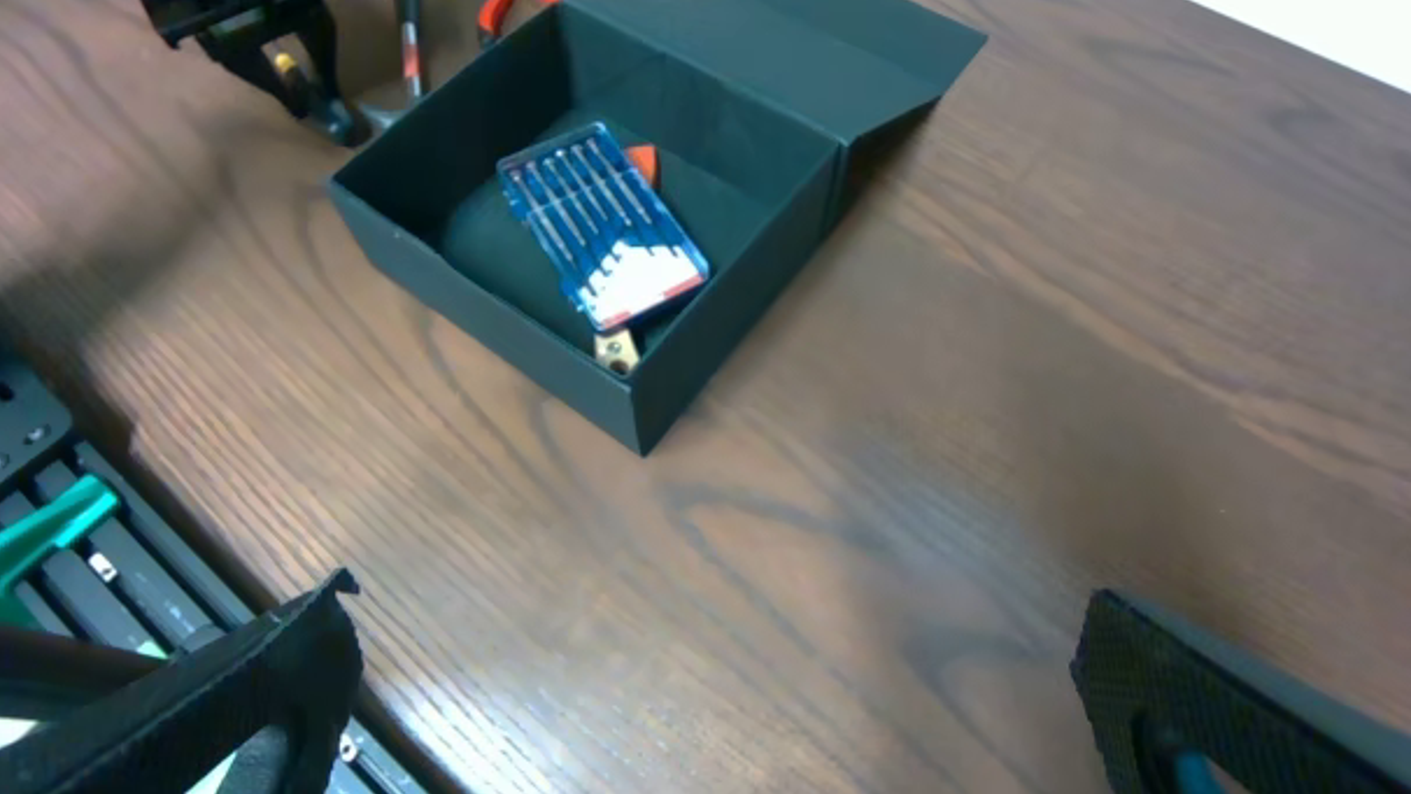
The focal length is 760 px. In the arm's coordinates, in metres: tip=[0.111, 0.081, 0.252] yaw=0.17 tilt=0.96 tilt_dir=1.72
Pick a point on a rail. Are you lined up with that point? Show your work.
Rail: at (164, 587)
Spot straight below the gripper: (698, 768)
Gap right in the image ≈ -0.240 m
Gap up in the image ≈ 0.068 m
Image right, in the arm's axes = (cos(yaw), sin(yaw)) = (cos(0.17), sin(0.17)) = (0.986, 0.169)
Image up, in the arm's axes = (-sin(yaw), cos(yaw)) = (-0.169, 0.986)
Move = gap right * image right + gap up * image up = -0.240 * (0.986, 0.169) + 0.068 * (-0.169, 0.986) = (-0.248, 0.026) m
Goal = tip + move = (0.111, 0.081) + (-0.248, 0.026) = (-0.137, 0.107) m
Distance to move = sqrt((-0.248)^2 + 0.026^2) = 0.249 m
Lined up (within 0.02 m)? 0.249 >= 0.02, so no
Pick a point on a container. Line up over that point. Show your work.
Container: at (699, 343)
Spot straight below the gripper: (698, 768)
Gap right in the image ≈ -0.002 m
Gap up in the image ≈ 0.182 m
Image right, in the arm's axes = (cos(yaw), sin(yaw)) = (cos(0.17), sin(0.17)) = (0.986, 0.169)
Image up, in the arm's axes = (-sin(yaw), cos(yaw)) = (-0.169, 0.986)
Move = gap right * image right + gap up * image up = -0.002 * (0.986, 0.169) + 0.182 * (-0.169, 0.986) = (-0.033, 0.179) m
Goal = tip + move = (0.111, 0.081) + (-0.033, 0.179) = (0.078, 0.260) m
Distance to move = sqrt((-0.033)^2 + 0.179^2) = 0.182 m
Already lined up (within 0.02 m)? 0.182 >= 0.02, so no
